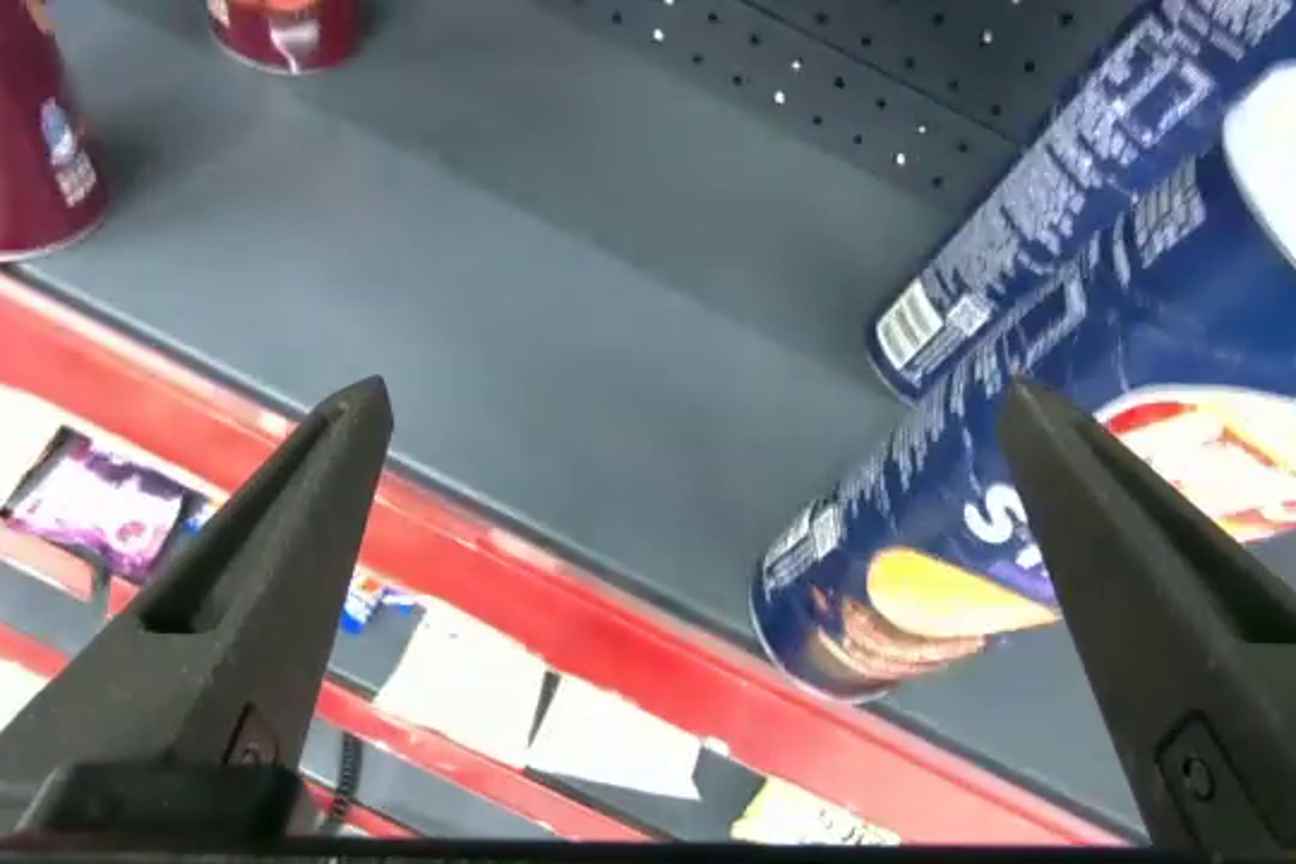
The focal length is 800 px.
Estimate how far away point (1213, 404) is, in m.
0.131
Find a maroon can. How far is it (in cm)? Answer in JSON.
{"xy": [291, 37], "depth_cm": 35.1}
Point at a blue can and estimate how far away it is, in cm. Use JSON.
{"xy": [1194, 49], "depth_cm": 23.0}
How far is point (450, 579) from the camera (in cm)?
28.7
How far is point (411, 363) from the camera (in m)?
0.303
